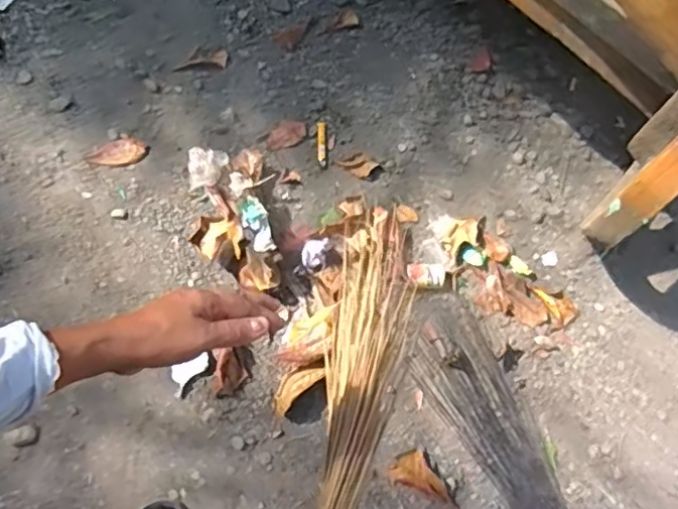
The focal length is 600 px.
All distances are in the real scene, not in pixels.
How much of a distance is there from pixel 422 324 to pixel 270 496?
0.470 metres

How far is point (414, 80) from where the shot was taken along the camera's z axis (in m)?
1.523

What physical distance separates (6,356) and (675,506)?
129.1cm

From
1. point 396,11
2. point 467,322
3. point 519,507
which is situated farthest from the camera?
point 396,11

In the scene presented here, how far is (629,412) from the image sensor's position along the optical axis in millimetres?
1281

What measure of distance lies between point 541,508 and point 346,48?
1.147m

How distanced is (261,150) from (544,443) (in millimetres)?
906

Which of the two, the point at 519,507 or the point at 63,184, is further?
the point at 63,184

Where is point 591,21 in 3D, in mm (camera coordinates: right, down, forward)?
(462, -425, 1095)

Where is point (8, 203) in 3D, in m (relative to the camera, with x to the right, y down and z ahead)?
(-0.747, -0.116, 1.370)

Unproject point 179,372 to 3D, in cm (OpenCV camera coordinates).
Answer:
(-33.0, 24.4, 126.0)

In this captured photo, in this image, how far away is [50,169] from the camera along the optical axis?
141.5 cm

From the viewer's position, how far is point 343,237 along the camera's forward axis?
1.311m

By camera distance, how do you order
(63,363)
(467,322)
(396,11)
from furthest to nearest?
(396,11), (467,322), (63,363)

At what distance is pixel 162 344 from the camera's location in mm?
471

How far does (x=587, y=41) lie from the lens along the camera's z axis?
1115mm

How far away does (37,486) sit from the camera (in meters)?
1.175

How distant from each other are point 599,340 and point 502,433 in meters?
0.305

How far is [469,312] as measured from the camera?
1354 millimetres

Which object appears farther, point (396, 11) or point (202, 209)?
point (396, 11)

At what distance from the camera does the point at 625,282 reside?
54.02 inches

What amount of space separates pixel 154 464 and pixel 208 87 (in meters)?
0.899

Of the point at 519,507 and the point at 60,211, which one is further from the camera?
the point at 60,211
